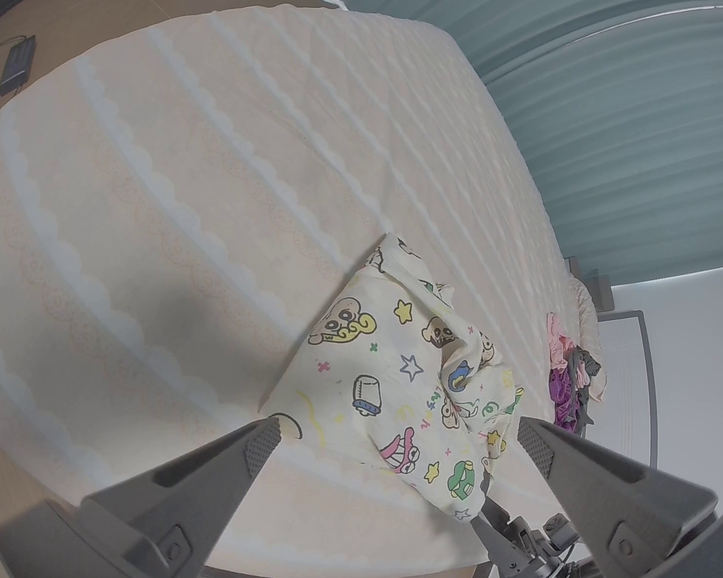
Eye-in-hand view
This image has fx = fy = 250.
> The surface at (388,518) and the surface at (489,131): which of them is farther from the lens?
surface at (489,131)
> Distance of the surface at (515,468) from the lens? Use inches. No need to be exact.
15
> Not the pixel distance, the real one: how far is the surface at (278,346) from the surface at (361,252)? Use inches. No need to be exact.
5
> So how far away from us is the surface at (468,334) in this picture? Use inches. No need to be exact.
9
> Now determine: the surface at (254,512) or the surface at (361,252), which is farther from the camera?
surface at (361,252)
